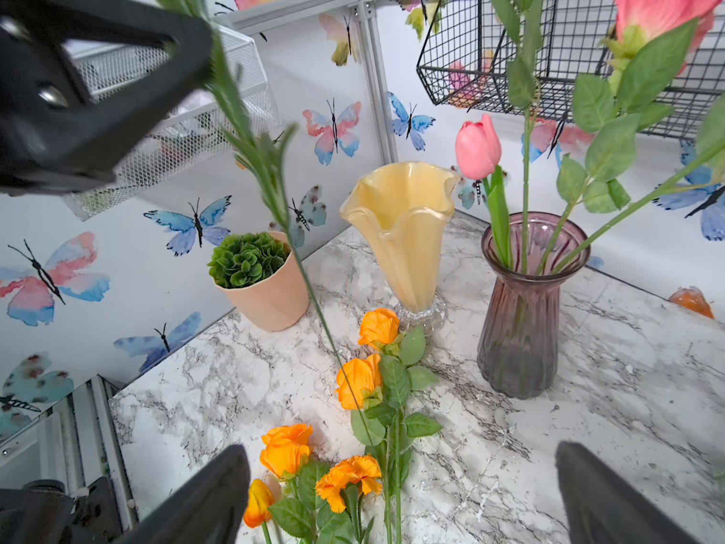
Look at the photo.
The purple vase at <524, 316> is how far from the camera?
13.0 inches

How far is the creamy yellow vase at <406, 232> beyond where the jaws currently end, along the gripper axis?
11.1 inches

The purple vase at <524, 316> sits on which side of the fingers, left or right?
right

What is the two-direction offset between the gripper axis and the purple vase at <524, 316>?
right: 5.2 inches, down: 3.5 inches

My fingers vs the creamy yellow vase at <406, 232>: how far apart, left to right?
right: 0.4 inches

